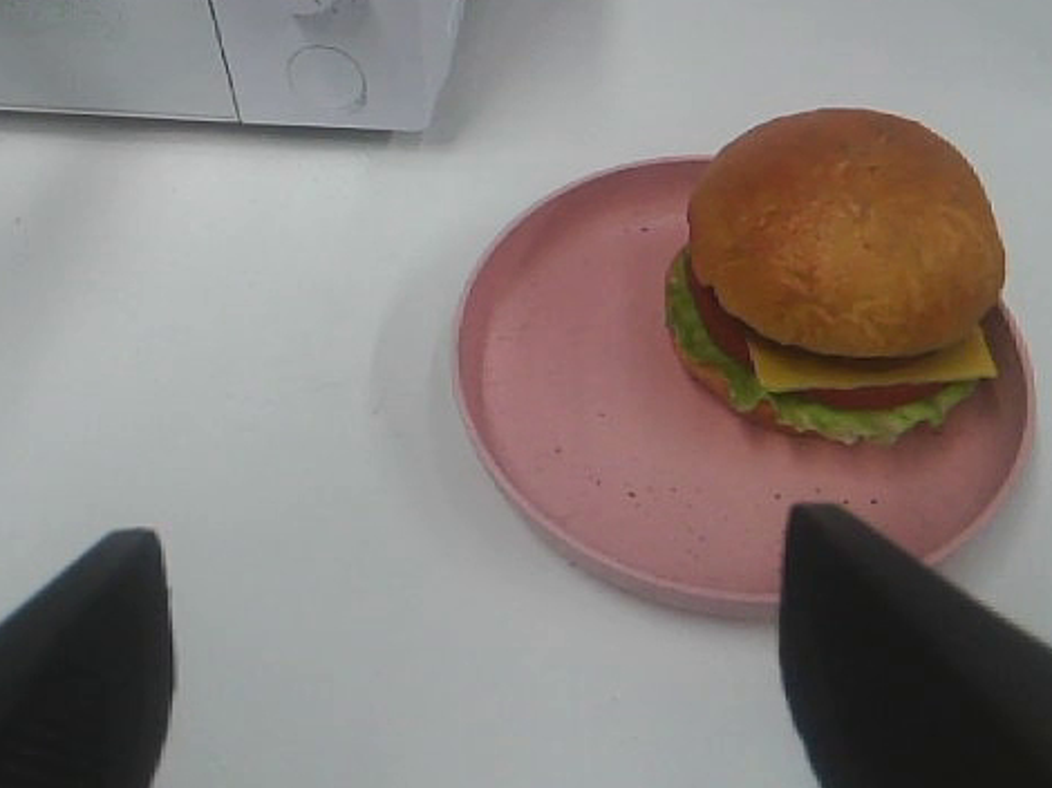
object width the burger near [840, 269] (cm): 12.0
